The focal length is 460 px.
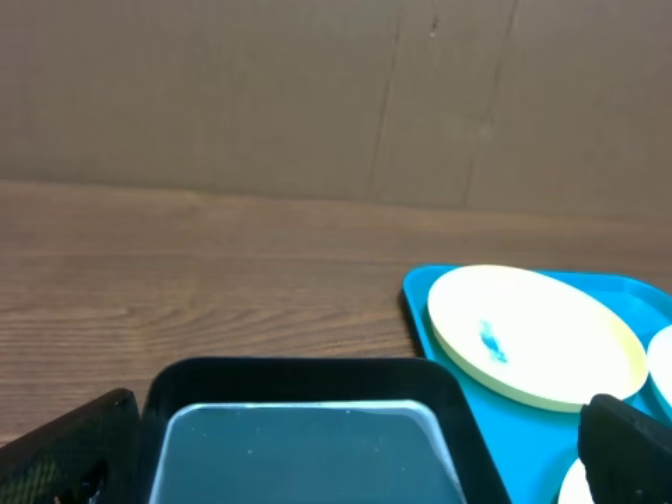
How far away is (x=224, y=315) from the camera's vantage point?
38.9 cm

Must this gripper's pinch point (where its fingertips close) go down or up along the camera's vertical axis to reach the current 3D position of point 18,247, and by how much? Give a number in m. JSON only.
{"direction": "up", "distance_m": 0.039}

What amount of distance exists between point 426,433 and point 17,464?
261 mm

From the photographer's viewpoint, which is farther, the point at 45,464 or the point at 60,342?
the point at 60,342

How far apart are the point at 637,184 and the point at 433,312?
51.0 centimetres

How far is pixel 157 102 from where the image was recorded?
554 mm

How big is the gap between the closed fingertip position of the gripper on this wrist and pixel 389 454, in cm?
20.3

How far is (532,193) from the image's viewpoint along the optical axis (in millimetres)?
670

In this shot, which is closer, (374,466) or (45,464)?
(45,464)

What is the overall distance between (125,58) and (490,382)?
515mm

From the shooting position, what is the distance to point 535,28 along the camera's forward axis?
557 mm

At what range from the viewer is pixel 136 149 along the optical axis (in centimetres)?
57.7

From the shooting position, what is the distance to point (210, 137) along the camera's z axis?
58.0cm

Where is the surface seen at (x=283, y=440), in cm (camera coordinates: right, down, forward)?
(-3.1, 11.4, 27.7)

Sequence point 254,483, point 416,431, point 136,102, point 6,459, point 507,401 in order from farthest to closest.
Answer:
point 136,102, point 507,401, point 416,431, point 254,483, point 6,459

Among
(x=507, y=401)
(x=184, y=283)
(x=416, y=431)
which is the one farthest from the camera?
(x=184, y=283)

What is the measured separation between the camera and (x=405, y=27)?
542mm

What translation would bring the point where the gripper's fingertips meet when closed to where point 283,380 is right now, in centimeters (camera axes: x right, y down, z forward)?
(-3.7, 4.8, 19.6)

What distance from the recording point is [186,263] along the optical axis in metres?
0.452

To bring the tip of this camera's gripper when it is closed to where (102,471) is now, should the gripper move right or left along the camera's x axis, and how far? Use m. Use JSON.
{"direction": "left", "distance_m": 0.047}

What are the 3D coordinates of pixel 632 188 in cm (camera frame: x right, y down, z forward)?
(46.5, -10.0, 68.4)

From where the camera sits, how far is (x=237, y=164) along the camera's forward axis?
1.970 ft

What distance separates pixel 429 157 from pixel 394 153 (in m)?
0.051

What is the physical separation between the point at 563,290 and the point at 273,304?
287 mm

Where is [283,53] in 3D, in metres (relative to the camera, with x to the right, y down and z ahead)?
(-0.061, -0.235, 0.542)

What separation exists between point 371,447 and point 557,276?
0.320 m

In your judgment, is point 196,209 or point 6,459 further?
point 196,209
